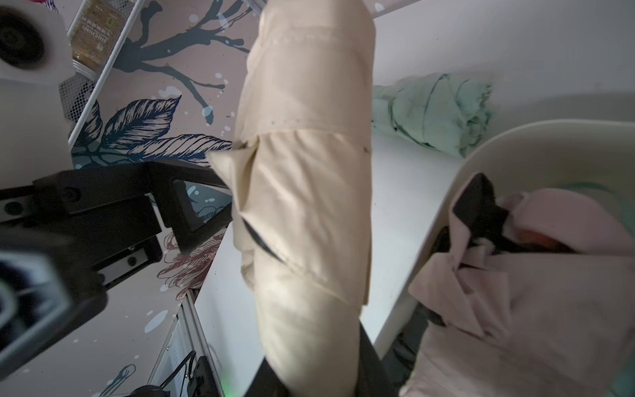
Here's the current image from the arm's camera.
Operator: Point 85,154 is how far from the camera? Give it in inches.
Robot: 18.3 inches
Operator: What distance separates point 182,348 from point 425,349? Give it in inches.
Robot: 25.2 inches
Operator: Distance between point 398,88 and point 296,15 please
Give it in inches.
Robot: 9.1 inches
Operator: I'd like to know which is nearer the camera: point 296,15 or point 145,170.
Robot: point 296,15
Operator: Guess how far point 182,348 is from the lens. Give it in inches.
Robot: 22.1 inches
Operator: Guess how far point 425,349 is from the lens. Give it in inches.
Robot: 5.1 inches
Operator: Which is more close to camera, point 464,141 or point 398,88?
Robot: point 464,141
